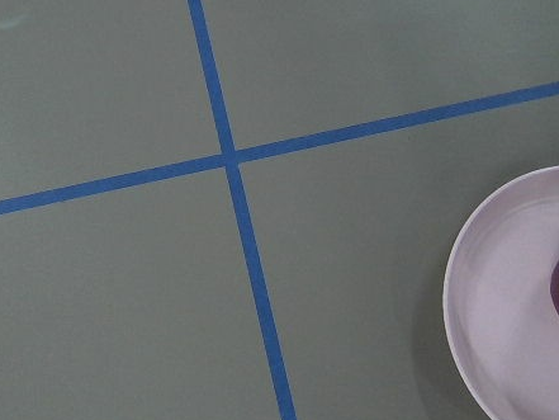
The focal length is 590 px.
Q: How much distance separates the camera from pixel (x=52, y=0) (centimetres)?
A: 45.1 centimeters
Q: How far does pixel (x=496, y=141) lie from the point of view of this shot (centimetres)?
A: 43.7 centimeters
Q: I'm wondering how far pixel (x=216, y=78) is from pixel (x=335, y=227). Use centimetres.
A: 14.3 centimeters
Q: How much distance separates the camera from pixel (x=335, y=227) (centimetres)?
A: 41.9 centimeters
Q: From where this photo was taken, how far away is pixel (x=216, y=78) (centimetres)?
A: 44.1 centimeters
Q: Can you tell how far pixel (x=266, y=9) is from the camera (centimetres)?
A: 45.5 centimeters
